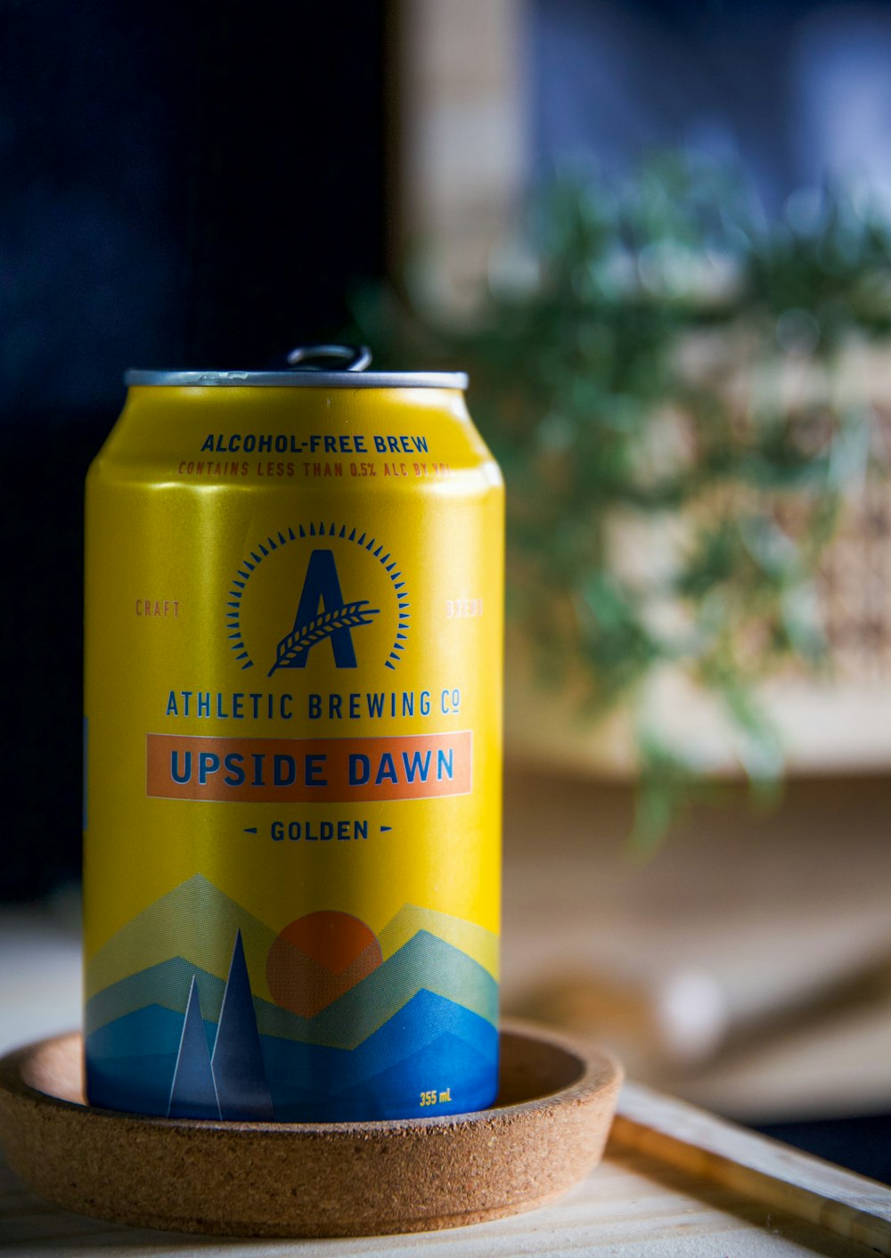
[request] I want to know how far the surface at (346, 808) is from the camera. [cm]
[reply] 38.2 cm
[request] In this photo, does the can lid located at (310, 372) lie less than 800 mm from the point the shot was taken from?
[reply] yep
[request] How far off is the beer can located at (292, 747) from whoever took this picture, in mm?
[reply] 379 mm
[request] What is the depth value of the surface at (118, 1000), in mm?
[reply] 392 mm
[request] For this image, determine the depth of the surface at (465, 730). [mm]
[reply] 394 mm
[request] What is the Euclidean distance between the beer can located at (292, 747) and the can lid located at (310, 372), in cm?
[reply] 5.9 cm
